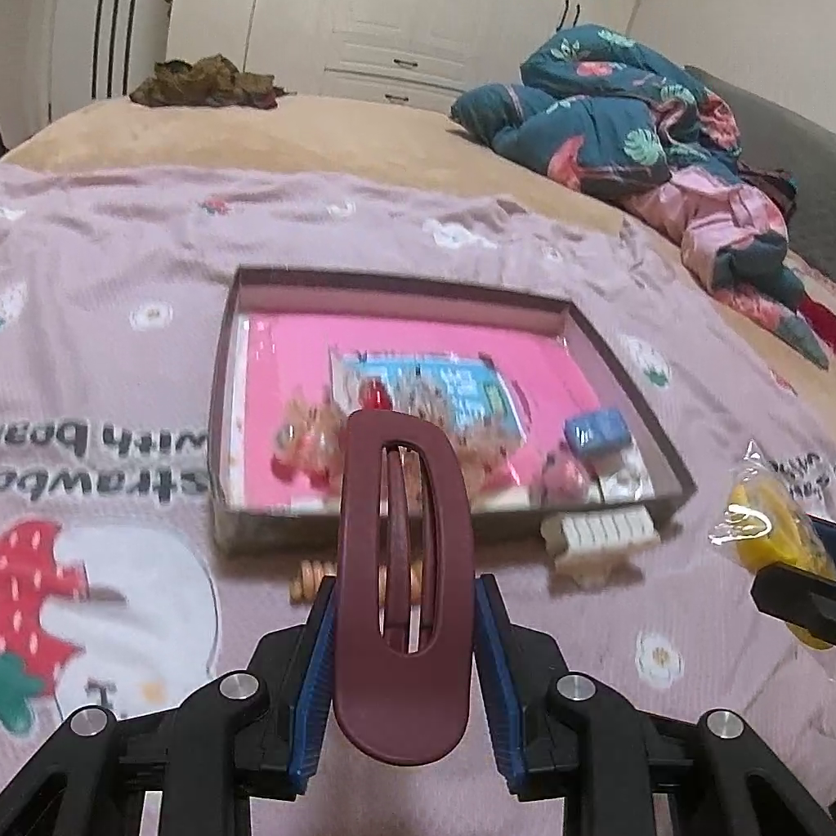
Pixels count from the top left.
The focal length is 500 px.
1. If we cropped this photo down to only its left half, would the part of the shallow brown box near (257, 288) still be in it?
yes
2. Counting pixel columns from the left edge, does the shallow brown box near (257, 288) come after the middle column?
no
